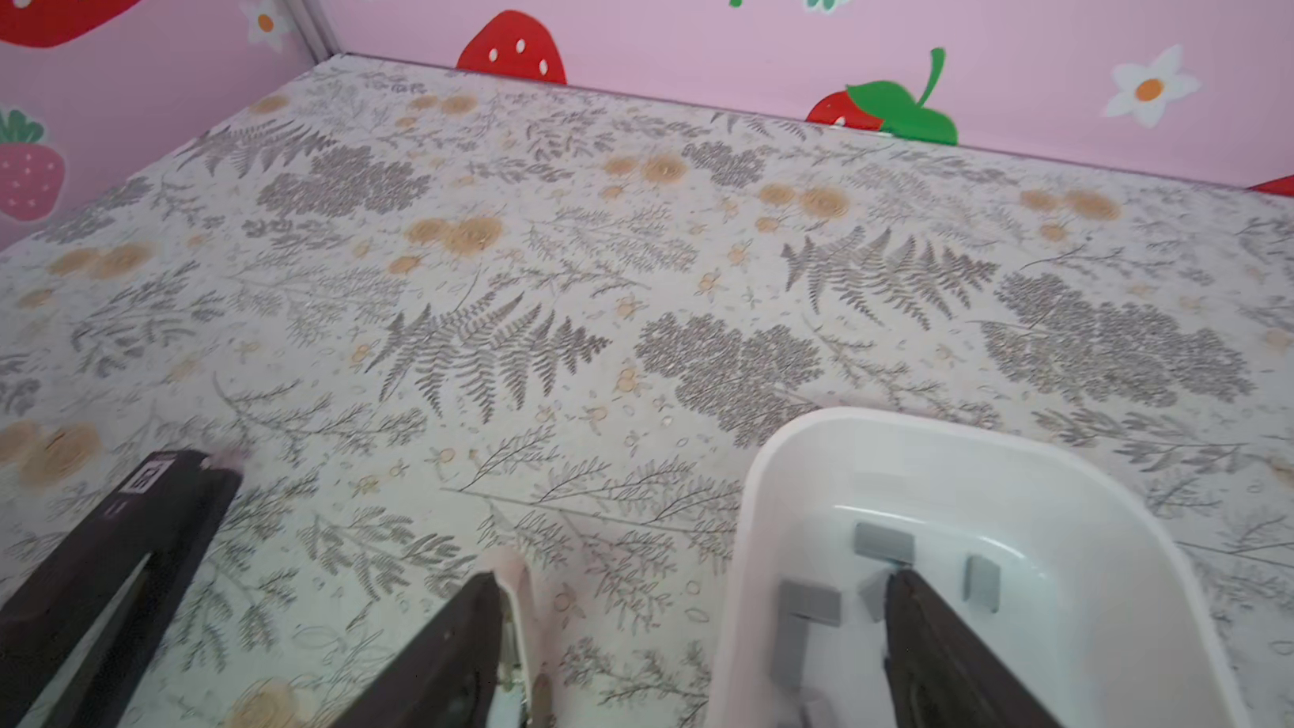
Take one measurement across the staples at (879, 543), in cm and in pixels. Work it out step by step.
True size ≈ 2.9 cm
Edge pixels: (853, 536), (914, 552)
Size in pixels = √((914 − 853)² + (552 − 536)²) = 63 px
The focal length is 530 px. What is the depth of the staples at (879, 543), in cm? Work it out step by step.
Depth = focal length × true size / size in pixels = 530 × 2.9 / 63 = 24.4 cm
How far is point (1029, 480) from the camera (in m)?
0.229
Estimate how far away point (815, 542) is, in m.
0.262
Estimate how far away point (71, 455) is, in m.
0.313
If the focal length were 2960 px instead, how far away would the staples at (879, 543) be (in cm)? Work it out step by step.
Depth = focal length × true size / size in pixels = 2960 × 2.9 / 63 = 136.3 cm
